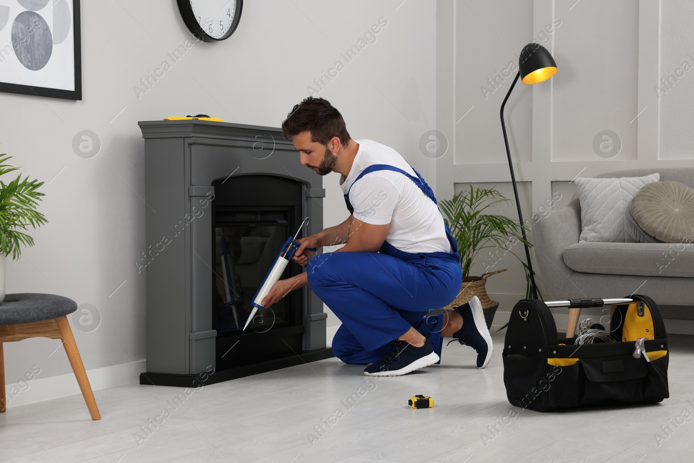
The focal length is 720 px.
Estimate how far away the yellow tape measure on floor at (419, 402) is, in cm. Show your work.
Edges: (408, 401), (433, 401)
Actual size ≈ 8.2 cm
Size in the image = 433 - 408 = 25 px
Distance from the camera = focal length * actual size / size in the image = 720 * 8.2 / 25 = 236.2 cm
